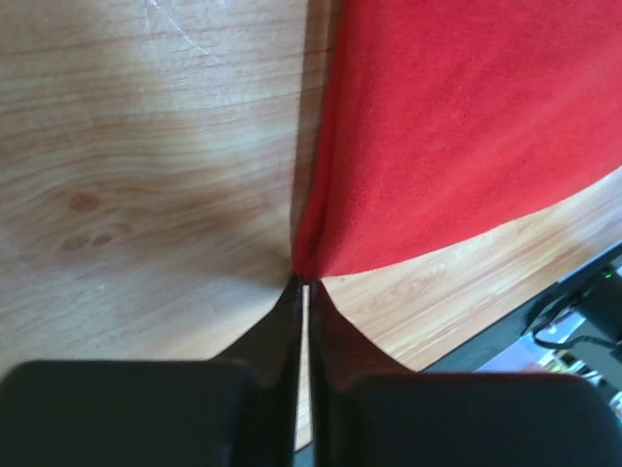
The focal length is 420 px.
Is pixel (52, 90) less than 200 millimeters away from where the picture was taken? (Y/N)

Y

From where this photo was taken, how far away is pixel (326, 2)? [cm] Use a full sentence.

The camera sees pixel (326, 2) at a depth of 8.5 centimeters.

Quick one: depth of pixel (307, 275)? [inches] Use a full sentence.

Looking through the camera, pixel (307, 275) is about 5.6 inches away.

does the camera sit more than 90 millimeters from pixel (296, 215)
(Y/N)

Y

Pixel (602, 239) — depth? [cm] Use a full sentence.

The distance from the camera to pixel (602, 239) is 41.7 centimeters.

